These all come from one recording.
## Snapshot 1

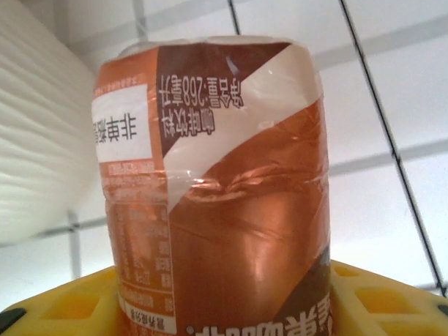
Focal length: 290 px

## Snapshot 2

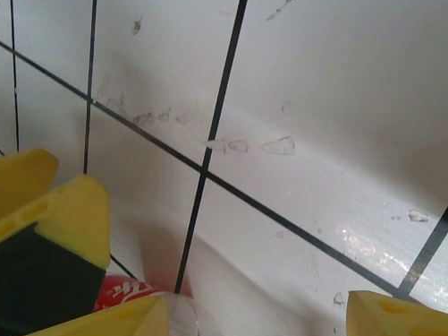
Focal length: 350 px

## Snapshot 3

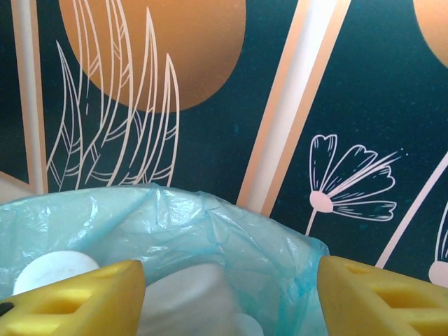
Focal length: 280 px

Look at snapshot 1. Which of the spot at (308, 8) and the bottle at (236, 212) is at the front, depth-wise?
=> The bottle at (236, 212) is closer to the camera.
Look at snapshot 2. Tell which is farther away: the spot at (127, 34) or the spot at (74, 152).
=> Looks like the spot at (74, 152).
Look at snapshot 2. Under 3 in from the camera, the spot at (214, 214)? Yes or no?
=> No
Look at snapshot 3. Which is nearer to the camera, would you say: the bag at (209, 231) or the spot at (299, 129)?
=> The bag at (209, 231) is the nearer one.
